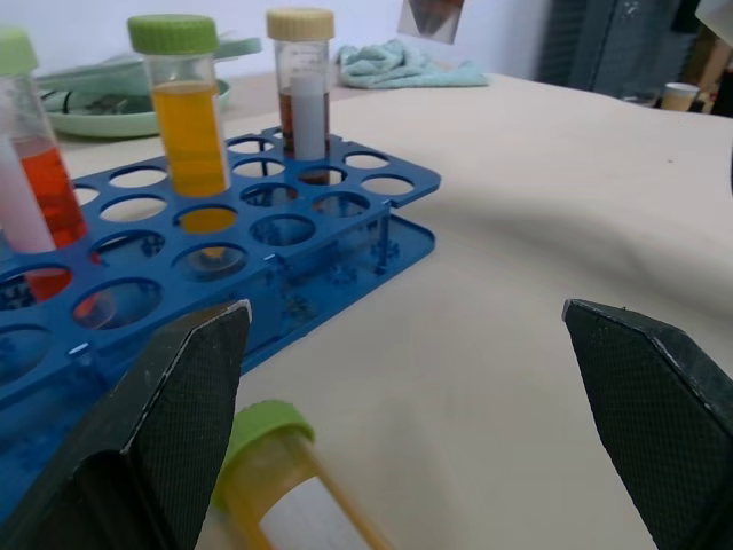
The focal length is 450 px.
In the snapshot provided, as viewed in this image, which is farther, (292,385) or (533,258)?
(533,258)

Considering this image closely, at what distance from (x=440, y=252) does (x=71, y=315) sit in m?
0.182

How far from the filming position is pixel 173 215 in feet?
0.654

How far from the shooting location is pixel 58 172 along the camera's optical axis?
6.64 inches

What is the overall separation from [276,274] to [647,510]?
137 mm

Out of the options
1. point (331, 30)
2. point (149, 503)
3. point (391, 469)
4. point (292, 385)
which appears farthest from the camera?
point (331, 30)

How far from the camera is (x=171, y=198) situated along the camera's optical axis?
0.213 m

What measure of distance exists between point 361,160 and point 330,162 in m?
0.027

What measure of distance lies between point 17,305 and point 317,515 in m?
0.140

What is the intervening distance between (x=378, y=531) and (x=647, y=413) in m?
0.087

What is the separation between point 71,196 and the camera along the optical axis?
0.579 ft

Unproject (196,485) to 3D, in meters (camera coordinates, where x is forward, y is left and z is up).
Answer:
(0.069, 0.026, -0.032)

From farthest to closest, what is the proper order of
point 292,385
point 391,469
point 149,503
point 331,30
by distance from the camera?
point 331,30
point 292,385
point 391,469
point 149,503

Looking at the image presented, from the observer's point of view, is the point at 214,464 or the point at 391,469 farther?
the point at 391,469

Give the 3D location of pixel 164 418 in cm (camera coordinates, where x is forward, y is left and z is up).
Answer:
(6.1, 2.8, -1.9)

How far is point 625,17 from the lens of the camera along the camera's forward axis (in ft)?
3.444

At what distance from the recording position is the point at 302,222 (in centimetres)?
20.2

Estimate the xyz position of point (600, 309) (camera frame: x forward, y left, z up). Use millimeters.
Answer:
(88, -46, -6)

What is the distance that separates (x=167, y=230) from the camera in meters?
0.188

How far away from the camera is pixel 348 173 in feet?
0.809

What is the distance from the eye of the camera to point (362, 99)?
57.2 centimetres

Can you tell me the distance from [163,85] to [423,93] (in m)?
0.480

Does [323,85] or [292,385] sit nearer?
[292,385]
